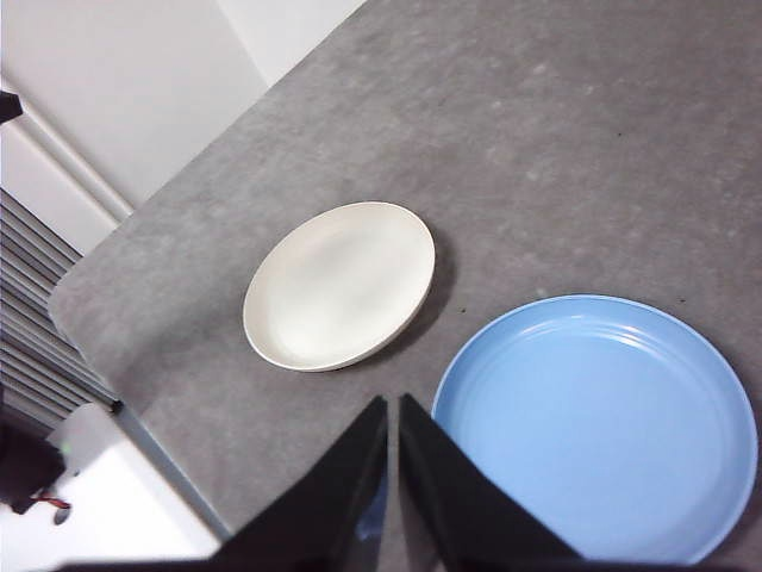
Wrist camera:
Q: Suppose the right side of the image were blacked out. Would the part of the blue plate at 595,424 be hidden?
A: Yes
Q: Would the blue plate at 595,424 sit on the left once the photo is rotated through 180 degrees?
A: Yes
